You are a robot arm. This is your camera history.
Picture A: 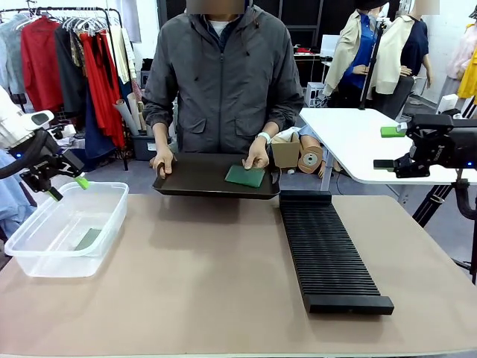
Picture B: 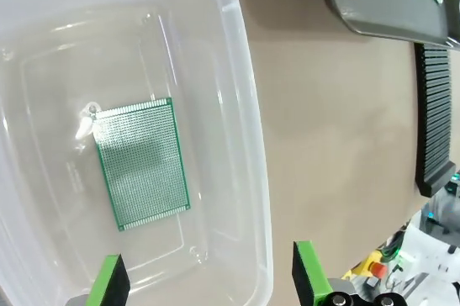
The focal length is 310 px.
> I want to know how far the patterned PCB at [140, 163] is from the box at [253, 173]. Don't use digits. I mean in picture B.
one hundred thirteen millimetres
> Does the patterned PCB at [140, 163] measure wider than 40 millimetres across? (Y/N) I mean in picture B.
Y
